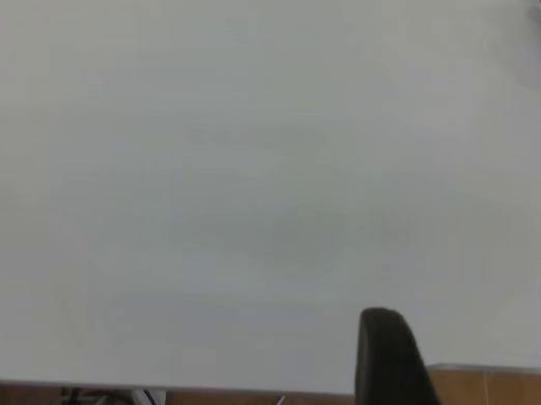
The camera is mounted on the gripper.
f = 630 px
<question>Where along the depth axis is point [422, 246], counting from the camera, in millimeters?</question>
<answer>500 millimeters, roughly.</answer>
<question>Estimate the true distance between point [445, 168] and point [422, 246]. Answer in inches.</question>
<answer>About 2.9 inches, straight-line.</answer>
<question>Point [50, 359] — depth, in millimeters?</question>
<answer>454 millimeters, roughly.</answer>
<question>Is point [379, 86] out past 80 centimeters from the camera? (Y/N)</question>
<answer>N</answer>
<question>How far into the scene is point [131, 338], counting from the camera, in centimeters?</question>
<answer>Approximately 46.2 centimeters.</answer>
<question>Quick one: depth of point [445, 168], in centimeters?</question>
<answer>It's roughly 53.0 centimeters from the lens.</answer>
